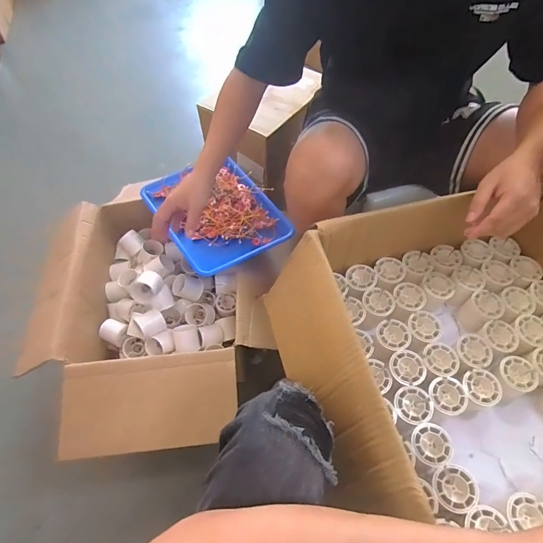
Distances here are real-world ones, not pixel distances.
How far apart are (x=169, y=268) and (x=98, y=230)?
0.194 m

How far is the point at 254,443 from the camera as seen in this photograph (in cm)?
33.4

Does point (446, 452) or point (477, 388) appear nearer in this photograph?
point (446, 452)

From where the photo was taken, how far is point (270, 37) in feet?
2.294

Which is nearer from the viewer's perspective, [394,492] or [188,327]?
[394,492]

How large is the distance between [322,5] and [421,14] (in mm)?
191

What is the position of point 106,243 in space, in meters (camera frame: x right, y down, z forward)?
(-0.412, -0.068, 0.905)

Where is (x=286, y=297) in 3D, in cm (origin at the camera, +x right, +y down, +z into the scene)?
(2.4, 4.4, 58.9)

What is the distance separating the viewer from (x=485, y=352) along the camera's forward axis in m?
0.556

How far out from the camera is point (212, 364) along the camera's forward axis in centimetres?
66.5

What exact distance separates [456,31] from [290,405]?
766 millimetres

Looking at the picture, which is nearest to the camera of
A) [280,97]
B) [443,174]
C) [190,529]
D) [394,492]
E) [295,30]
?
[190,529]

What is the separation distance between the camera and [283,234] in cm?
84.2

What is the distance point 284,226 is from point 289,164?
23.0 cm

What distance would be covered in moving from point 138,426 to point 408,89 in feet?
2.870

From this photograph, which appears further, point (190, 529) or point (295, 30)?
point (295, 30)

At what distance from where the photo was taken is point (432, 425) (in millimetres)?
497

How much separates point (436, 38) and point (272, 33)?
0.326 m

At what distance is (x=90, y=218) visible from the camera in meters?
0.895

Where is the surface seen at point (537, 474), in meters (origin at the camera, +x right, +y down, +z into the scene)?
(0.378, 0.289, 0.496)

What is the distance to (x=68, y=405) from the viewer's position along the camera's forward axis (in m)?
0.637

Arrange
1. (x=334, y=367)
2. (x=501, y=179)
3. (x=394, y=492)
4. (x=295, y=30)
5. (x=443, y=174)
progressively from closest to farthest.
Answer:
(x=394, y=492) → (x=334, y=367) → (x=501, y=179) → (x=295, y=30) → (x=443, y=174)

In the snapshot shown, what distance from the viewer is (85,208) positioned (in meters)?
0.889
